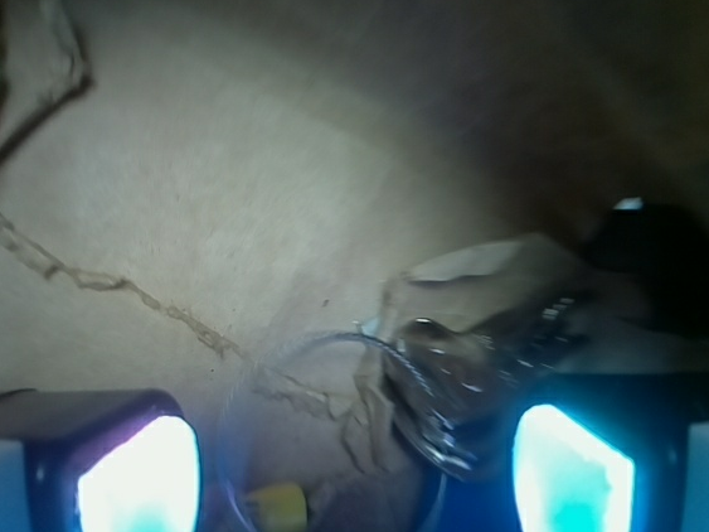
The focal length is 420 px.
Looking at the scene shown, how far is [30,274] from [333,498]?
88 millimetres

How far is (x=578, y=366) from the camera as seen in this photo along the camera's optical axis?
10.9 cm

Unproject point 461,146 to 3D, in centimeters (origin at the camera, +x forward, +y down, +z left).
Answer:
(11.6, -3.3, -3.0)

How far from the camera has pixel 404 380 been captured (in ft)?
0.327

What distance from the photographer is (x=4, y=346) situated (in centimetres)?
8.4

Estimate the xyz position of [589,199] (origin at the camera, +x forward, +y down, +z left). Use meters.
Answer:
(0.117, -0.019, -0.066)

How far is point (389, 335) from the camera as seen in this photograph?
105 mm

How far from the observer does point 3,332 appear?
8.4 centimetres

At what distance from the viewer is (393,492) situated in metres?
0.100

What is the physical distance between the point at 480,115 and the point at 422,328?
2.36 inches

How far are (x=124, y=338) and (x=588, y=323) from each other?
0.117 m

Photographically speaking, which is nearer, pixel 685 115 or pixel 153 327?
pixel 685 115

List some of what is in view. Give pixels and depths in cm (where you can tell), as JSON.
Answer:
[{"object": "silver keys", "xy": [481, 370], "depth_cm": 10.0}, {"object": "blue tag", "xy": [475, 525]}, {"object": "thin ring", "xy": [331, 443]}]

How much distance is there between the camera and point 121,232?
95 millimetres

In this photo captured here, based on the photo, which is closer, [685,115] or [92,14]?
[685,115]

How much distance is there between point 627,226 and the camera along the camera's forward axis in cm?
11.1

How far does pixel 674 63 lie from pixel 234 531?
0.125 meters
